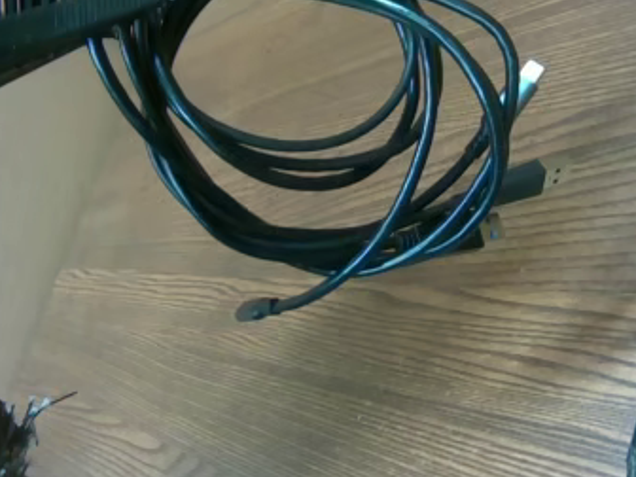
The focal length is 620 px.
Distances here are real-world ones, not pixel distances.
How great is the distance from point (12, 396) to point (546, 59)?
85.7cm

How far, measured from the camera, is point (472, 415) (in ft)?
1.19

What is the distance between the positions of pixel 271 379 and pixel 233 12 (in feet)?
1.82

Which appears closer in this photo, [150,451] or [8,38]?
[8,38]

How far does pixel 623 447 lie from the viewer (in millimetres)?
298

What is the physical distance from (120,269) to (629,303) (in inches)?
25.23

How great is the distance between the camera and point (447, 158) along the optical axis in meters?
0.45

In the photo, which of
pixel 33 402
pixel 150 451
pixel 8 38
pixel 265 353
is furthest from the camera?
pixel 33 402

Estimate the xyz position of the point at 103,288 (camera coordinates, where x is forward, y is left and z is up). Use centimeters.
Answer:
(81.7, 28.1, -6.5)

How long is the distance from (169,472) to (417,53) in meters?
0.48

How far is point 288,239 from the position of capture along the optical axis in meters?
0.21

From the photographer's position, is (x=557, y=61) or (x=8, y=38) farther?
(x=557, y=61)

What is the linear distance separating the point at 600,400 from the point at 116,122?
0.91 metres

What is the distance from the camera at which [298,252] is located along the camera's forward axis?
0.704ft

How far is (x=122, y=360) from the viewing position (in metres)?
0.71

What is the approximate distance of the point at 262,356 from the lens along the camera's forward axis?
526 mm

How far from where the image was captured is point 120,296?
775 millimetres

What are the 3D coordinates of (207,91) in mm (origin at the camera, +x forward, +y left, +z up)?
(815, 147, 196)

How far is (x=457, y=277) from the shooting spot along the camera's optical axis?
1.333 feet

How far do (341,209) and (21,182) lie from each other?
0.63m

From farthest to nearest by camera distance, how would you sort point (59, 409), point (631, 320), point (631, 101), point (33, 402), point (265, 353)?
point (33, 402) → point (59, 409) → point (265, 353) → point (631, 101) → point (631, 320)

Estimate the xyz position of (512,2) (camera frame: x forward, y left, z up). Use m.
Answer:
(0.461, -0.150, 0.182)

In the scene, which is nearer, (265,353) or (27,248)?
(265,353)
